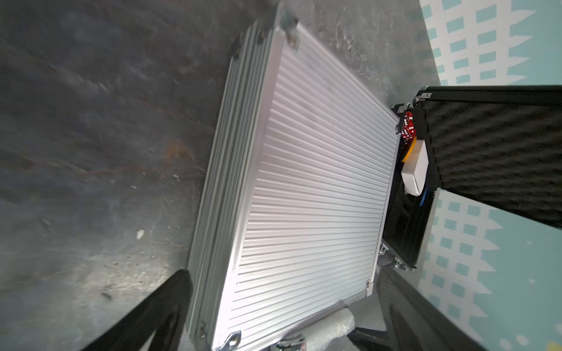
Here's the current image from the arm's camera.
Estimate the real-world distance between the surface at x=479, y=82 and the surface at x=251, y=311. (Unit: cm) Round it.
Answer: 78
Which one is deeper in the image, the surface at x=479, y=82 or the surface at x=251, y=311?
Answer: surface at x=479, y=82
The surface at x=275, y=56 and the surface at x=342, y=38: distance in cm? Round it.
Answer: 19
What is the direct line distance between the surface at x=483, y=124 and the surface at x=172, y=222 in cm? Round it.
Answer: 40
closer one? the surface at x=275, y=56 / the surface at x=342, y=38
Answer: surface at x=275, y=56
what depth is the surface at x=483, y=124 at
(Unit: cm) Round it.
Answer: 28
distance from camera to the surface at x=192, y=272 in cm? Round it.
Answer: 14
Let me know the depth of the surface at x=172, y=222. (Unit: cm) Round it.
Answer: 15
